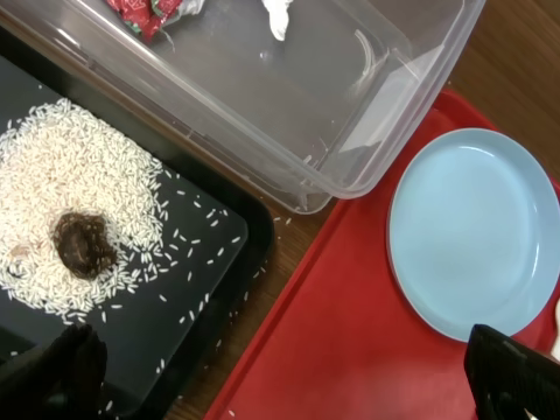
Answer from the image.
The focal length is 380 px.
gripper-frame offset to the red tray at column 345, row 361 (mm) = 49 right, 172 down, 152 forward
